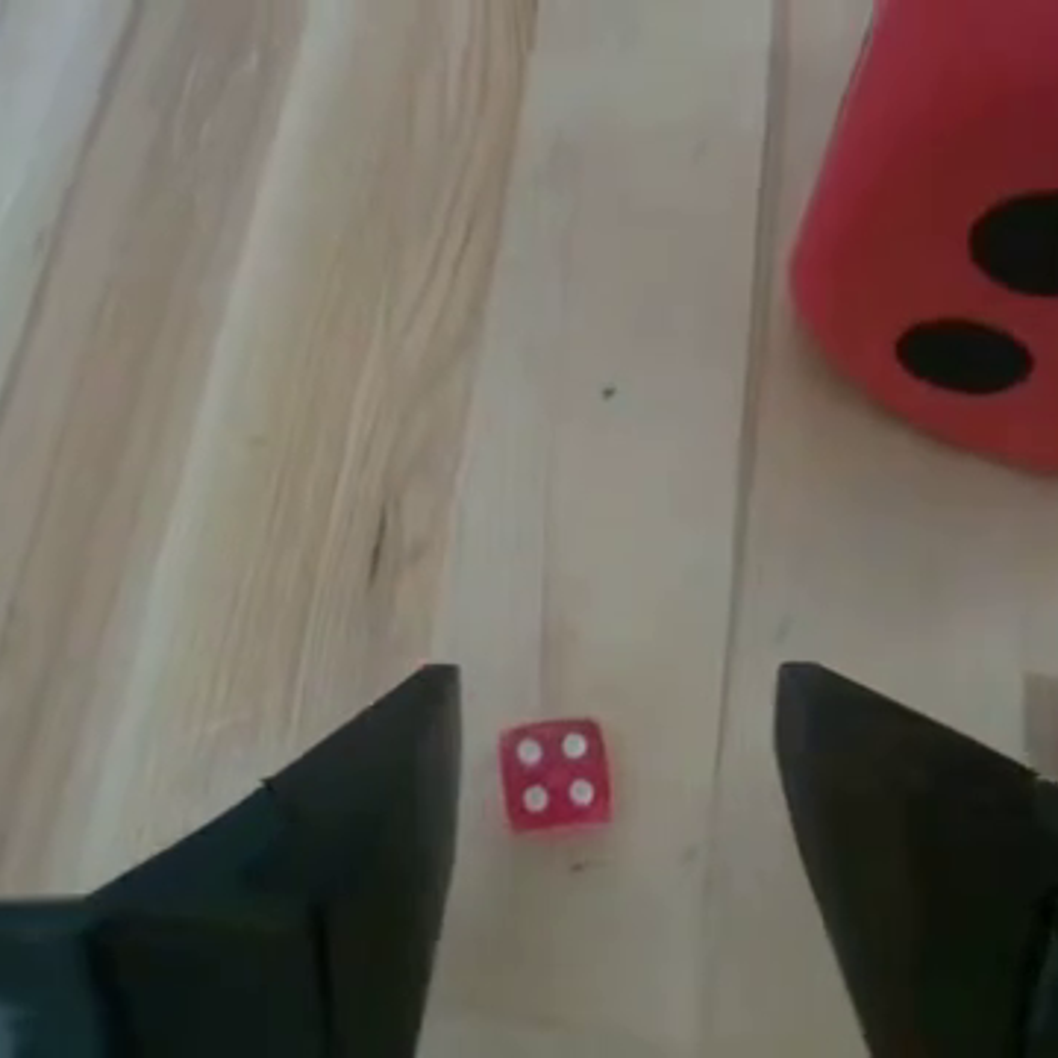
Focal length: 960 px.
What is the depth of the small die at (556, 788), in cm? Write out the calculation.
True size ≈ 1.3 cm
Opposite edges: (549, 721), (561, 826)
Apparent size = √((561 − 549)² + (826 − 721)²) = 106 px
Distance = focal length × true size / apparent size = 960 × 1.3 / 106 = 11.8 cm
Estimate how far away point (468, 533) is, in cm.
14.7
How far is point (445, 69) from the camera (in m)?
0.175
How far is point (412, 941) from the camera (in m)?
0.080
